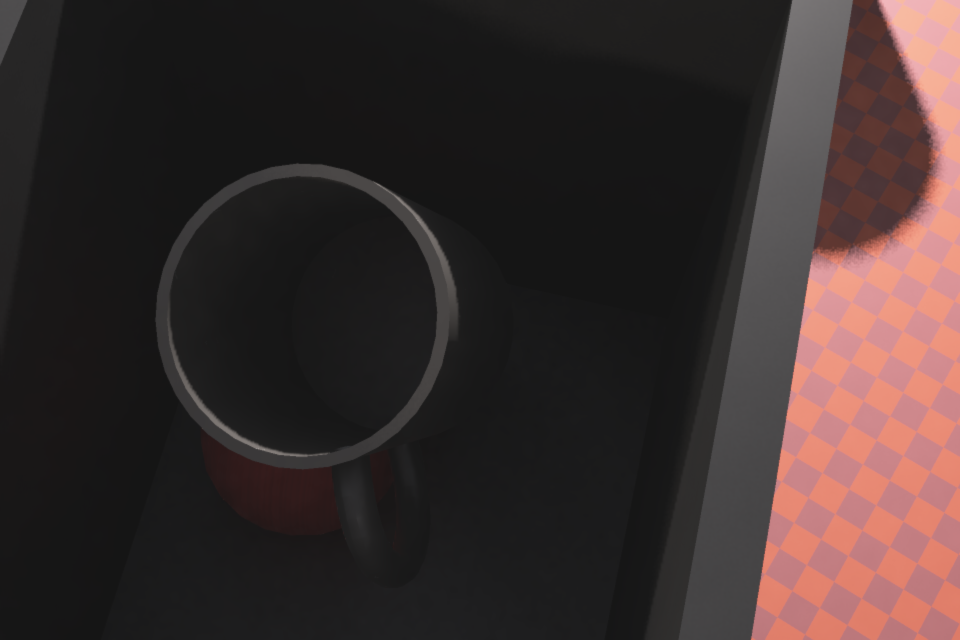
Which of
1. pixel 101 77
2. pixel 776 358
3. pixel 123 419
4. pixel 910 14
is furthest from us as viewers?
pixel 910 14

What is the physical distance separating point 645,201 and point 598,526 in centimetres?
12.7

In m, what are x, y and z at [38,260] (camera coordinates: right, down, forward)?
(-0.115, -0.015, 0.348)

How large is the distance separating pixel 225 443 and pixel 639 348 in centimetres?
22.4

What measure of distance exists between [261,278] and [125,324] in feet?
0.207

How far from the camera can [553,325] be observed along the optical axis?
20.24 inches

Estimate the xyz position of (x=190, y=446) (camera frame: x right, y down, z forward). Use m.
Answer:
(-0.107, 0.047, 0.496)

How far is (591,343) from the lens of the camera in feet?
1.678

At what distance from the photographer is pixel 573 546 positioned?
484mm

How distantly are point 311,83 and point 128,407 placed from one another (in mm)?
126

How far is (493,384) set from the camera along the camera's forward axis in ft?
1.342

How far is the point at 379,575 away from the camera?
0.341m

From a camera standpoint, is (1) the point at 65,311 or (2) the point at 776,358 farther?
(1) the point at 65,311

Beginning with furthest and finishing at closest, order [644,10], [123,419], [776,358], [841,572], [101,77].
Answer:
[841,572] > [123,419] > [101,77] > [644,10] > [776,358]

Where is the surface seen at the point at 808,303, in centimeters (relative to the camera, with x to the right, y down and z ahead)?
(12.8, -0.6, 52.1)

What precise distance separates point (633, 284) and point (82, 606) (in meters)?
0.222

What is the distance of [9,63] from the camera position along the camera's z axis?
308mm

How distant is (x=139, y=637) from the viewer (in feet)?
1.547

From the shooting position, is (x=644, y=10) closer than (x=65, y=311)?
Yes

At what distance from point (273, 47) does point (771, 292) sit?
180 mm

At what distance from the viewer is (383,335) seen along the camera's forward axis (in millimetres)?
419

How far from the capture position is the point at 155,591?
47.7 centimetres
